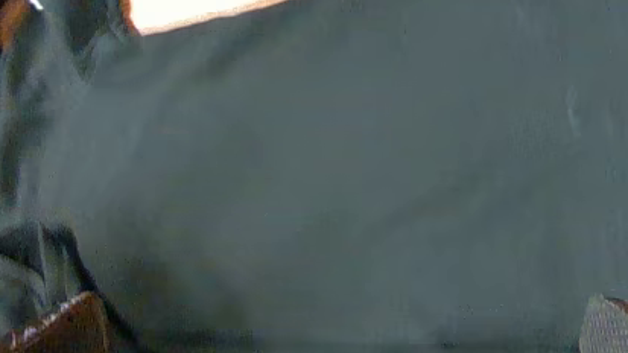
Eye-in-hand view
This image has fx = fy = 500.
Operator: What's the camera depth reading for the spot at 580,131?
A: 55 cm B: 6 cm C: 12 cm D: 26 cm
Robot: D
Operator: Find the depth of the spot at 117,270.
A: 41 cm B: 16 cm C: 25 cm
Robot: A
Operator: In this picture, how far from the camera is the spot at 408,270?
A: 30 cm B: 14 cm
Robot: A
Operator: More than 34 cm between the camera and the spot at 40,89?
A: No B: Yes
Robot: B
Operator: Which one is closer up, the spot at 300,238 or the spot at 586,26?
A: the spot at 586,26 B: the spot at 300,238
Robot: A
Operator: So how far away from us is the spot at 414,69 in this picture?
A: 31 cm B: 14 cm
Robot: A
